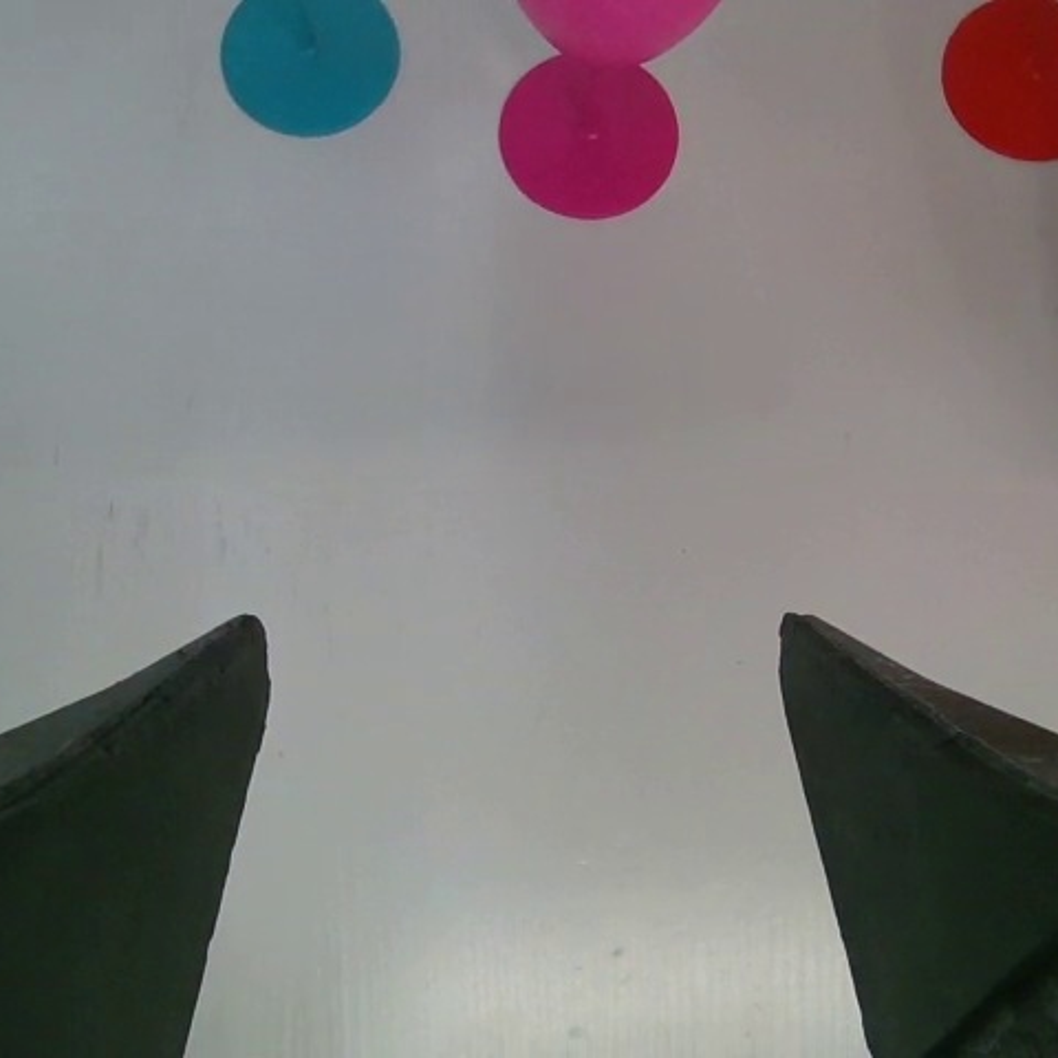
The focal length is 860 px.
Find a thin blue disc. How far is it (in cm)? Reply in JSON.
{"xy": [311, 67], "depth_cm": 35.7}
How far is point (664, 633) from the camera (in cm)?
33.4
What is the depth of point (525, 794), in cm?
32.7
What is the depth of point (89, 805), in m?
0.09
